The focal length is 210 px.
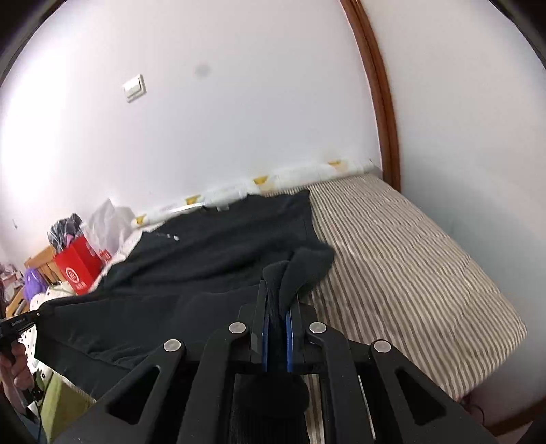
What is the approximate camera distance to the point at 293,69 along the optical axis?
536 mm

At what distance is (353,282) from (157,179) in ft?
2.37

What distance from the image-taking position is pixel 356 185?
574mm

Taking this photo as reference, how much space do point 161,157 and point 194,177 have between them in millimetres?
151

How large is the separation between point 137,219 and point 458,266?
0.95m

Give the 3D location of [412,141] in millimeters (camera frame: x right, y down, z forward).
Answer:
(423, -285, 521)

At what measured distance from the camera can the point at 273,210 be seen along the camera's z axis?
46.7 cm

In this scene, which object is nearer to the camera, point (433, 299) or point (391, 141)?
point (433, 299)

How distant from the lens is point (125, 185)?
0.67 m

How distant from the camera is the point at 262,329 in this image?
7.7 centimetres

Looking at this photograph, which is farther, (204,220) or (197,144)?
(197,144)

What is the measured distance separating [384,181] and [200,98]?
70.4cm

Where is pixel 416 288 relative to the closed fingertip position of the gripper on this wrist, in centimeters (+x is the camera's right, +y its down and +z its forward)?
(19.1, 4.0, 10.9)

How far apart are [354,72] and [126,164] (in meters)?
0.90

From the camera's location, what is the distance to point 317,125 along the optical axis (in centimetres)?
62.8

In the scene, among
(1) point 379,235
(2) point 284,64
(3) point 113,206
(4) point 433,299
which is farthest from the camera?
(3) point 113,206

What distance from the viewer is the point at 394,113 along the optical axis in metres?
0.55

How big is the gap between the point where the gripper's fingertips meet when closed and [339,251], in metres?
0.25

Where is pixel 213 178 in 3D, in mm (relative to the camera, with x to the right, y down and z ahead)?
(-220, -187, 687)

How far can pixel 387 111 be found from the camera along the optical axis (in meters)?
0.56

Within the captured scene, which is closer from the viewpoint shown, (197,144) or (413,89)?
(413,89)

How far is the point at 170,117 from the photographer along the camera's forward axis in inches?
22.60

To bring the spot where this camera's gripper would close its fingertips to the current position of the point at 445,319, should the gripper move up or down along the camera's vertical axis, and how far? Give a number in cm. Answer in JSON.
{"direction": "down", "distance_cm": 7.1}

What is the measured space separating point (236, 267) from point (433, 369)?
0.31 meters

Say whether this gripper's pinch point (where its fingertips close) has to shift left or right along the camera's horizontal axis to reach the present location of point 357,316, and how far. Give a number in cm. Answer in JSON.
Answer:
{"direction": "right", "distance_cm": 9.9}

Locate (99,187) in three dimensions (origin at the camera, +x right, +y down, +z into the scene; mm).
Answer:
(-762, -192, 652)

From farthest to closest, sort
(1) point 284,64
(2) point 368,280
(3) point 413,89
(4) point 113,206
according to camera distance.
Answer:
(4) point 113,206 > (1) point 284,64 > (3) point 413,89 > (2) point 368,280
